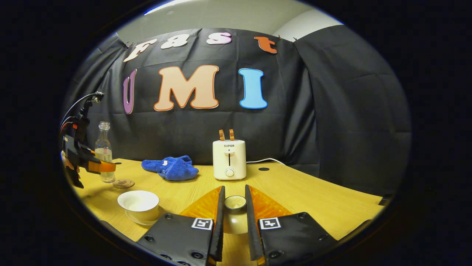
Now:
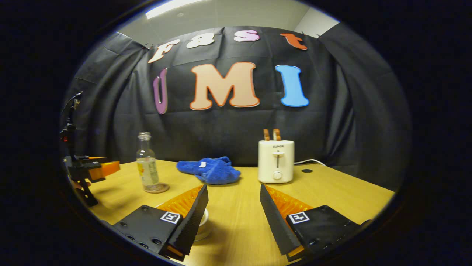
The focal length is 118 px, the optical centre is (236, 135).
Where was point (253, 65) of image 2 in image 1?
[217, 68]
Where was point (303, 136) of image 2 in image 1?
[260, 137]
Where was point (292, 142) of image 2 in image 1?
[243, 142]
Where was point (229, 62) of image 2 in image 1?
[195, 65]
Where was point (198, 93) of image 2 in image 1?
[162, 94]
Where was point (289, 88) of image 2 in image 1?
[248, 91]
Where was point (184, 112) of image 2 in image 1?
[149, 113]
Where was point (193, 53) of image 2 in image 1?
[164, 54]
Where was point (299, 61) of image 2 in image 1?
[265, 65]
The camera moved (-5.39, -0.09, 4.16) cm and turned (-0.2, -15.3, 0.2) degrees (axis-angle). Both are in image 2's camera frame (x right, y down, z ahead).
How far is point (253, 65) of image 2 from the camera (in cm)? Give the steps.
Same point in image 1: (217, 68)
Lens distortion: too large to triangulate
Depth ≈ 58.9 cm
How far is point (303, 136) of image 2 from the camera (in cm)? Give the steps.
Same point in image 1: (260, 137)
Lens distortion: too large to triangulate
Depth ≈ 57.1 cm
